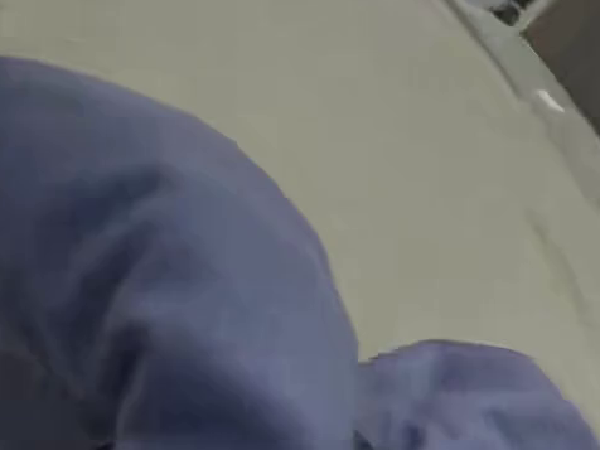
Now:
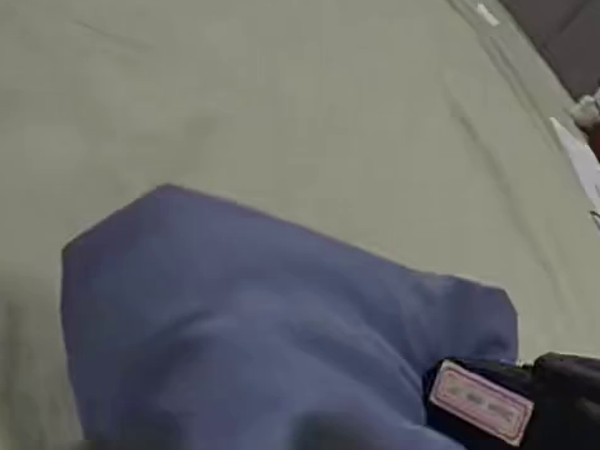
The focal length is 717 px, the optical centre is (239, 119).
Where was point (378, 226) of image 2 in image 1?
[465, 328]
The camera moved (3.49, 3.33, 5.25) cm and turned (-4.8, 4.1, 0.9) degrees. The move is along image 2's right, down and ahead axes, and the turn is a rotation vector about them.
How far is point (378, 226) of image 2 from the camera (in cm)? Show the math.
In image 1: (465, 328)
Lens distortion: too large to triangulate
Depth ≈ 37.9 cm
